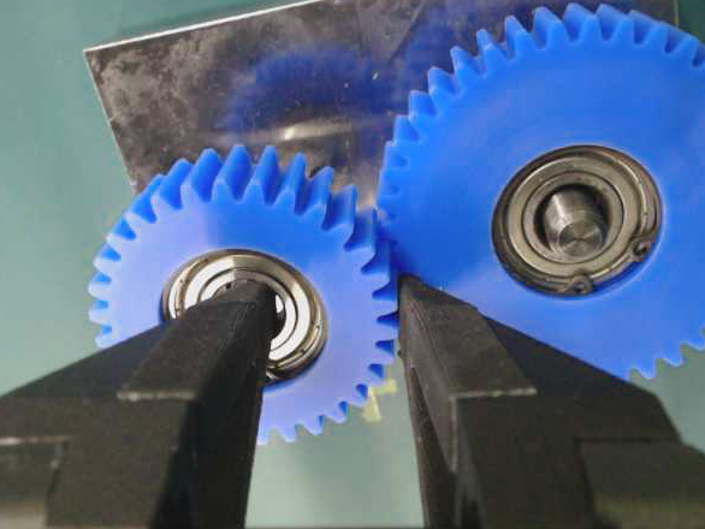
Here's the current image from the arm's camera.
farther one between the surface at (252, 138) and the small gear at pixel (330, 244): The surface at (252, 138)
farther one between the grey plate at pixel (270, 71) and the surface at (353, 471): The surface at (353, 471)
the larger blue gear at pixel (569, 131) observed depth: 16.3 cm
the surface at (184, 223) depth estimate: 16.2 cm
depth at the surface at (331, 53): 17.9 cm
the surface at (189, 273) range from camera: 16.6 cm
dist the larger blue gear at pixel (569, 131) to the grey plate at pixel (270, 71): 6.9 cm
